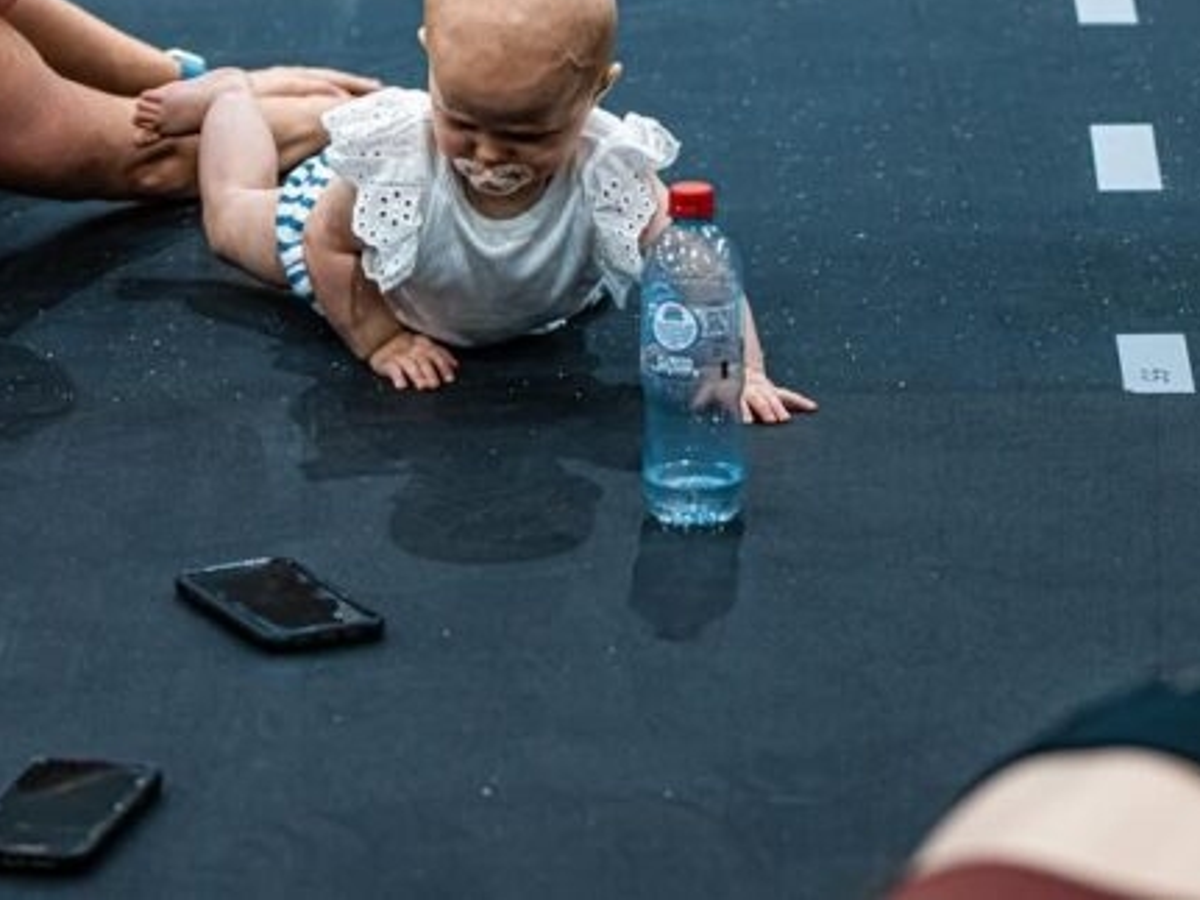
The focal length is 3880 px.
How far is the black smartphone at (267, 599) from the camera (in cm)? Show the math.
Edges: (175, 581), (384, 633)
Real size parallel to the image plane ≈ 17.5 cm
Size in the image = √((384 − 175)² + (633 − 581)²) = 215 px
Depth = focal length × real size / size in the image = 3880 × 17.5 / 215 = 315.8 cm
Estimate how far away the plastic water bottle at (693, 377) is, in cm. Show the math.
Edges: (691, 180), (695, 533)
Real size parallel to the image plane ≈ 30.7 cm
Size in the image = √((695 − 691)² + (533 − 180)²) = 353 px
Depth = focal length × real size / size in the image = 3880 × 30.7 / 353 = 337.4 cm
